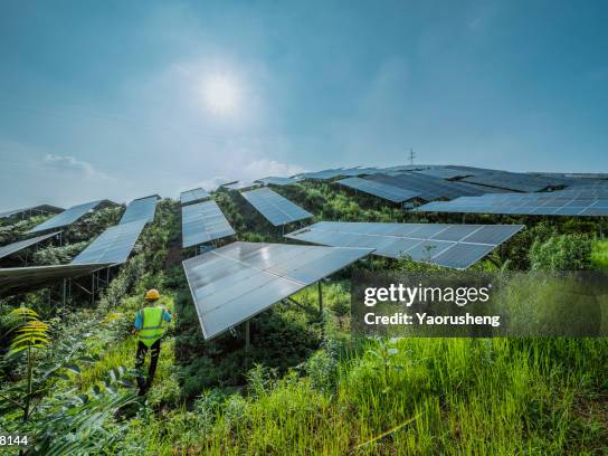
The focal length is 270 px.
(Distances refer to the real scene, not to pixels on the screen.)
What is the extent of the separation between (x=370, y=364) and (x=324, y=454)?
1113 mm

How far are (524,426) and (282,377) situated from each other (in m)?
3.71

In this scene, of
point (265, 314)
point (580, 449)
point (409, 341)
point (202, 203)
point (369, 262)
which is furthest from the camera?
point (202, 203)

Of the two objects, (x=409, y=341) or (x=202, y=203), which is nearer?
(x=409, y=341)

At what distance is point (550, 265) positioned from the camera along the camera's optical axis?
520cm

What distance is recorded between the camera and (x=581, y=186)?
27.6 meters

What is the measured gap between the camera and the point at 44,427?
5.21 feet

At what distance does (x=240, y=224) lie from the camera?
19.8 metres

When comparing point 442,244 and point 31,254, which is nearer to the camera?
point 442,244

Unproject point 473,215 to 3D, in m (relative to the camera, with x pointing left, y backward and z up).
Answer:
(-10.37, -17.32, 0.78)

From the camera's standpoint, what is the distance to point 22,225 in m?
20.1

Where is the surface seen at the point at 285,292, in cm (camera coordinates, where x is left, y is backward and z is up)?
(38, -526, -126)

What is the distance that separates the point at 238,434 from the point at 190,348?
15.2 feet

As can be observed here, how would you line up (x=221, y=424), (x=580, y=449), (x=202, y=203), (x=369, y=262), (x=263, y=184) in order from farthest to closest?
(x=263, y=184)
(x=202, y=203)
(x=369, y=262)
(x=221, y=424)
(x=580, y=449)

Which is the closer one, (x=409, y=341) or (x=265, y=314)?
(x=409, y=341)

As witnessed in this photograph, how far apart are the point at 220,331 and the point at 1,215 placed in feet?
96.4

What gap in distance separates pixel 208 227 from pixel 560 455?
1506 centimetres

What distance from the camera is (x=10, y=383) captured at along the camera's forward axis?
4.68 m

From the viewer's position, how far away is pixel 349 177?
98.4 ft

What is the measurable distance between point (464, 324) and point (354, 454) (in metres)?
2.54

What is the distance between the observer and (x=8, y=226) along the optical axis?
63.6 ft

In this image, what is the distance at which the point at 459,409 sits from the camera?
2.67 m

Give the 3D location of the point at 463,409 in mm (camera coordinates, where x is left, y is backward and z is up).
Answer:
(-1490, -2640, -1716)
